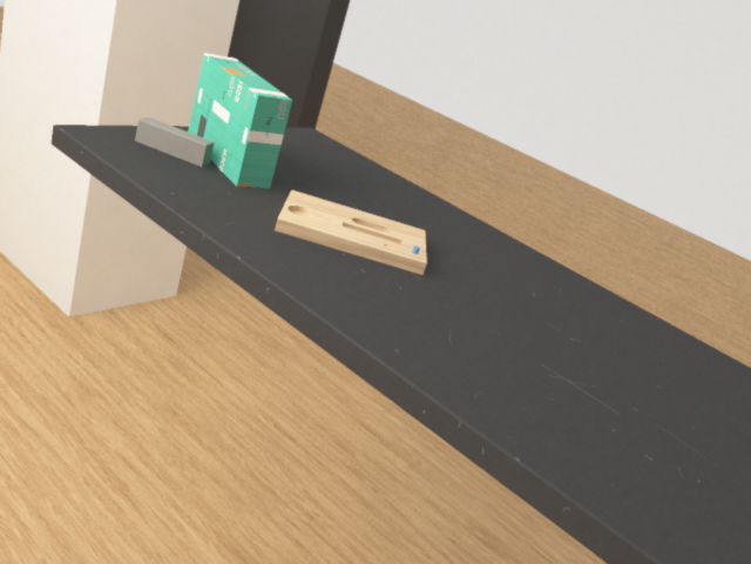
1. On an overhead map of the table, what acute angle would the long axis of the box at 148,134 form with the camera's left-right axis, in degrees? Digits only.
15
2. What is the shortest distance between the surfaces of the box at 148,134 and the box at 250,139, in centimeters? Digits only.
0.7
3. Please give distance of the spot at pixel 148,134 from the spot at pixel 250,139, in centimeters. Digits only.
15.8
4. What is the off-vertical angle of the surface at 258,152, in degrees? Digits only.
0
